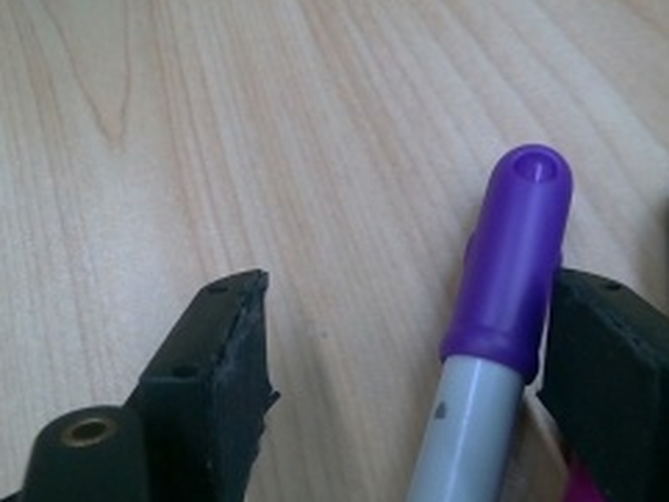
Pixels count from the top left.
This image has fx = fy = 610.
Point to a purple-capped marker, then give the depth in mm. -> (x=506, y=273), 94 mm
